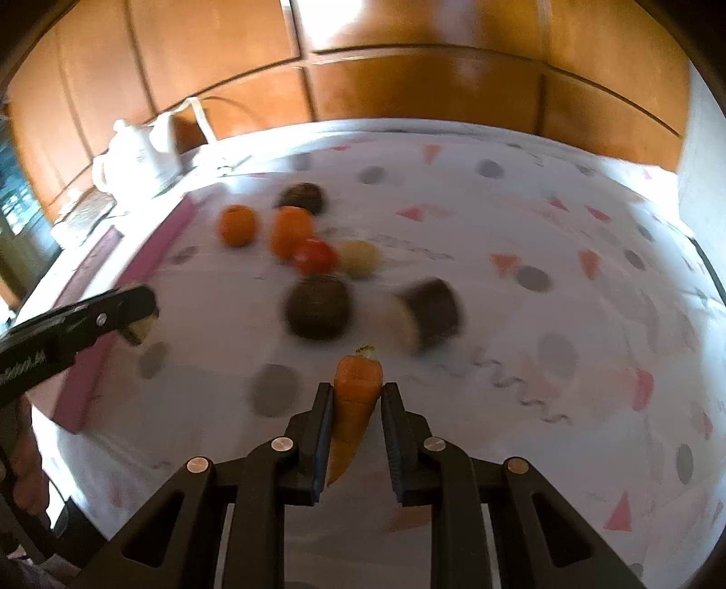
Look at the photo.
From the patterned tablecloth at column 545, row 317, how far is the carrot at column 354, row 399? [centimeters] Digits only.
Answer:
13.3
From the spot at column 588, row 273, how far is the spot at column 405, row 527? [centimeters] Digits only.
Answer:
22.3
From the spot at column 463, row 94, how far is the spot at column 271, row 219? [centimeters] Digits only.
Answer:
36.6
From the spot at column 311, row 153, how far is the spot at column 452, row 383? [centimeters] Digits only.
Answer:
31.4
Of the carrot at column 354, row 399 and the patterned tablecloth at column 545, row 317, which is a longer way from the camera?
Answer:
patterned tablecloth
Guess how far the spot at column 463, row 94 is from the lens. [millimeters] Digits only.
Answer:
313
